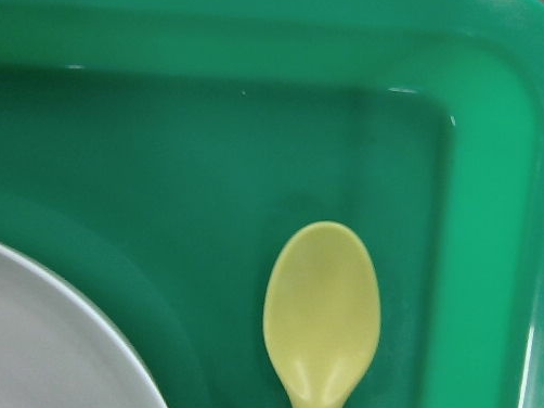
Q1. Compute the depth of the point at (136, 114) in camera coordinates.
A1. The camera is separated from the point at (136, 114) by 14.7 cm.

Q2. How far does the point at (91, 189) sit from the point at (101, 54)?
A2. The actual distance between the point at (101, 54) and the point at (91, 189) is close to 3.9 cm.

Q3. Less than 35 cm between the lens and the point at (91, 189)?
A3. Yes.

Q4. Depth comparison between the point at (394, 36) and the point at (360, 84): which is farther?
A4. Out of the point at (394, 36) and the point at (360, 84), the one further from the camera is the point at (360, 84).

Q5. Checking: how far is the point at (101, 54) from my camera right now?
A5. Along the camera's viewing axis, the point at (101, 54) is 13.9 cm out.

Q6. Where along the depth axis is the point at (358, 73), counting from the camera?
A6. The photo places the point at (358, 73) at a depth of 14.2 cm.

